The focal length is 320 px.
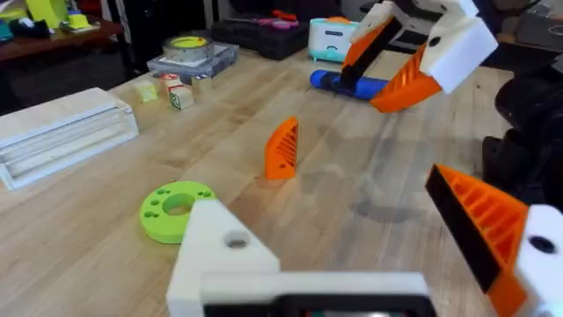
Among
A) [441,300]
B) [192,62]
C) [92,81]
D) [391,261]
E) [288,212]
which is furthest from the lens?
[92,81]

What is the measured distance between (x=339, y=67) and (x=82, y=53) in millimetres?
3461

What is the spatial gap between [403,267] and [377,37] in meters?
0.251

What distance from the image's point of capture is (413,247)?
0.358m

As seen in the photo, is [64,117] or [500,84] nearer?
[64,117]

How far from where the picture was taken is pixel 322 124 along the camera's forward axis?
1.867 ft

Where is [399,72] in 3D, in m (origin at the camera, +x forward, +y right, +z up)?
(0.280, 0.106, 0.078)

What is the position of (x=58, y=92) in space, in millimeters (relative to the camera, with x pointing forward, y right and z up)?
(2554, -1761, 549)

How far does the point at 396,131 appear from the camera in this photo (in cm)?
55.5

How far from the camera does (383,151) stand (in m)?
0.505

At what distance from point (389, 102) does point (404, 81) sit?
0.83 inches

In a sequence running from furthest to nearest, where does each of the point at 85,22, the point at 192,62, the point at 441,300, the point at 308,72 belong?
the point at 85,22 > the point at 308,72 > the point at 192,62 > the point at 441,300

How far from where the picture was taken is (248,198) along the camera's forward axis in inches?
16.30

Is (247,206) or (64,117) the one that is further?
(64,117)

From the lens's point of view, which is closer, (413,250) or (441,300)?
(441,300)

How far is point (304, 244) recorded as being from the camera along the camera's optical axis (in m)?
0.358

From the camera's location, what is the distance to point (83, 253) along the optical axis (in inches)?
13.45

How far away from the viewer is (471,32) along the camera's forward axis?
9.50 inches

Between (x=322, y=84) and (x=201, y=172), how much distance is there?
13.56 inches

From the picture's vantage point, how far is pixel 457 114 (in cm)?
61.4

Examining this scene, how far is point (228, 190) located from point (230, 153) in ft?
0.275

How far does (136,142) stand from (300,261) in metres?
0.333

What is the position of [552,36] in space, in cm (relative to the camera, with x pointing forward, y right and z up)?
(154.1, 131.7, 60.1)
